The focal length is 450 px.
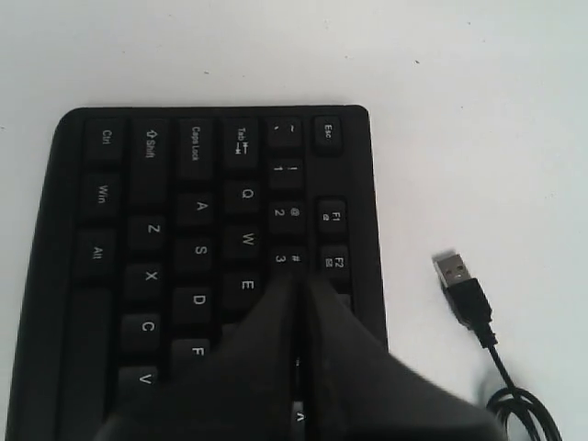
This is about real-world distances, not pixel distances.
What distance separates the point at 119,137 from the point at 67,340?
84mm

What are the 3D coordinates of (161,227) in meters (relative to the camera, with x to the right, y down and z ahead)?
(-0.054, 0.010, 0.185)

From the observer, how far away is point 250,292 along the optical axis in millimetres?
179

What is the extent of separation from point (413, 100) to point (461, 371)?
0.131m

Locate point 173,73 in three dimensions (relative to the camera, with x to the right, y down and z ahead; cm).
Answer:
(-6.0, -6.5, 22.8)

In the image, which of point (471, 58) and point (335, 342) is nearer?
point (335, 342)

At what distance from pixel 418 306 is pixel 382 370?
0.144 m

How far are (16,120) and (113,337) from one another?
117mm

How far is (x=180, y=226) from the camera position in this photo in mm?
185

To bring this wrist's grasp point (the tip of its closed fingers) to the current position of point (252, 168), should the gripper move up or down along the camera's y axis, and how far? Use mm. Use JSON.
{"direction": "up", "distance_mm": 48}

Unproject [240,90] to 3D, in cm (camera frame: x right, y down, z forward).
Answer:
(-2.7, -5.6, 22.8)

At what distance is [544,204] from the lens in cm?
22.1

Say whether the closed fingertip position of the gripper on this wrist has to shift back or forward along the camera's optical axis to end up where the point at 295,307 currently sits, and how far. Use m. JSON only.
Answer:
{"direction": "back", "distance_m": 0.024}

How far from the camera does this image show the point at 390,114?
23.0 centimetres

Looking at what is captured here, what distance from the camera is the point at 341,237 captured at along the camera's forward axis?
188 mm

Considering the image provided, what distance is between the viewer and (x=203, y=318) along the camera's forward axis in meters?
0.176

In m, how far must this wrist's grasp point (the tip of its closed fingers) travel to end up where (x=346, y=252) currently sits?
0.070

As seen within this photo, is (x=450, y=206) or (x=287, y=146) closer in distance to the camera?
(x=287, y=146)

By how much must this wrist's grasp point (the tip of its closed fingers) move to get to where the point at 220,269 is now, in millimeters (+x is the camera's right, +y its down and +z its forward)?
(-31, -7, 62)

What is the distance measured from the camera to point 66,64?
226 mm

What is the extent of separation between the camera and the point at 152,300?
0.177 meters

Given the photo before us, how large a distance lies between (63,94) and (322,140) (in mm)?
128

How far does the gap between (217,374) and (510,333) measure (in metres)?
0.177

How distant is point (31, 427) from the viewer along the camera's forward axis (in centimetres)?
16.7

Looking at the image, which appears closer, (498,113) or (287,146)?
(287,146)

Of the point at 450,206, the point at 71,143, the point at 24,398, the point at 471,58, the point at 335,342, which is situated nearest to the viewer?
the point at 335,342

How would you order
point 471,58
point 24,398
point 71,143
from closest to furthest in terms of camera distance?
point 24,398, point 71,143, point 471,58
